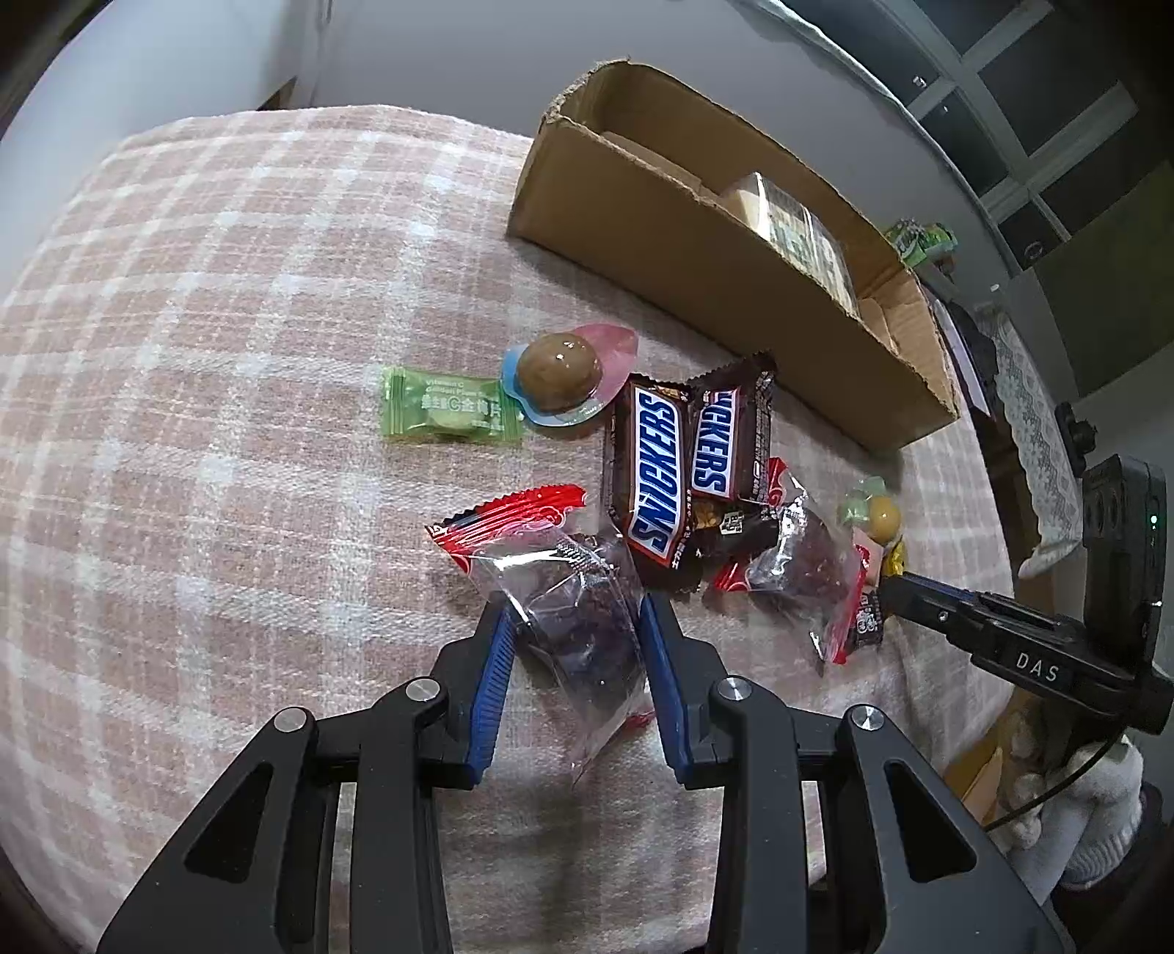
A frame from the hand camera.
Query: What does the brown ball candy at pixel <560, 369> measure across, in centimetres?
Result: Around 2.8 centimetres across.
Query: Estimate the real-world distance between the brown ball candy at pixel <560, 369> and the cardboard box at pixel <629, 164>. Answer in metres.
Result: About 0.082 metres, straight-line.
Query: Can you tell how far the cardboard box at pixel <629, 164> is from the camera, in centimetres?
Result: 13.0 centimetres, roughly.
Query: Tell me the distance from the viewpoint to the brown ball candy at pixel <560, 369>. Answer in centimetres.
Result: Maybe 14.4 centimetres.
